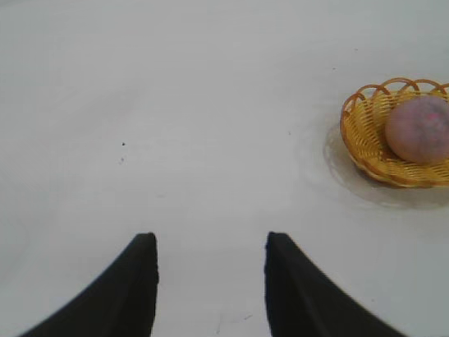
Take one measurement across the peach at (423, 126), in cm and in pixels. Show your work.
True size ≈ 6.2 cm
Opposite edges: (423, 95), (423, 163)
Apparent size = 163 − 95 = 68 px
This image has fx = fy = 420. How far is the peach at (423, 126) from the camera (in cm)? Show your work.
Depth = focal length × true size / apparent size = 420 × 6.2 / 68 = 38.3 cm
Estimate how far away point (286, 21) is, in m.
0.577
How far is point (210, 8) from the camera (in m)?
0.596
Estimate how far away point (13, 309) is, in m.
0.355
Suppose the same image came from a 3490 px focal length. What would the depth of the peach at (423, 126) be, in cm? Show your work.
Depth = focal length × true size / apparent size = 3490 × 6.2 / 68 = 318.2 cm
